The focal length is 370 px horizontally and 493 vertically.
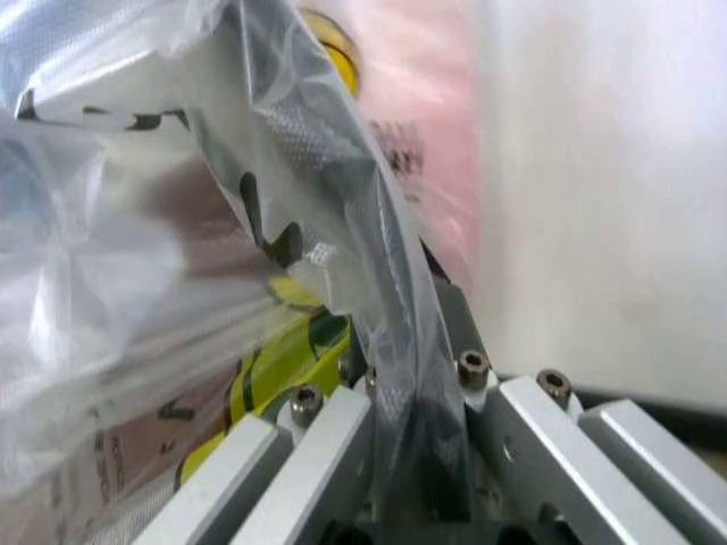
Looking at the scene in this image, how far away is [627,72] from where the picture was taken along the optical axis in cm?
28.3

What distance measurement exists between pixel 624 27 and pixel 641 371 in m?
0.29

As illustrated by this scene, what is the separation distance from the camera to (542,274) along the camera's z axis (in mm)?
395

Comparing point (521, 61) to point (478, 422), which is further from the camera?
point (521, 61)

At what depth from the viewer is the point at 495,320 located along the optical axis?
0.45 m

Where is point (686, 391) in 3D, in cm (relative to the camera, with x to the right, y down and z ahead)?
(36.8, 9.8, 41.2)

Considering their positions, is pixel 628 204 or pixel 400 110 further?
pixel 628 204

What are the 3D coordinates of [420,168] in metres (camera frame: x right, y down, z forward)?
(0.049, -0.066, 0.302)

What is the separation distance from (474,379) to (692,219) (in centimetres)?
35.4

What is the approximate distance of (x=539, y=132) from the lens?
32.5 cm

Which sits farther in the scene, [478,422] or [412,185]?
[412,185]

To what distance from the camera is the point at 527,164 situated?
0.34 meters

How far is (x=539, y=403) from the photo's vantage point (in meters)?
0.08

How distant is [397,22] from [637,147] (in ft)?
0.72

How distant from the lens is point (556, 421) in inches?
2.83

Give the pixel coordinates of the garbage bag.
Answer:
(135,228)

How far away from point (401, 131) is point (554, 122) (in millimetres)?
137

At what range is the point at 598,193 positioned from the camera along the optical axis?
0.34m
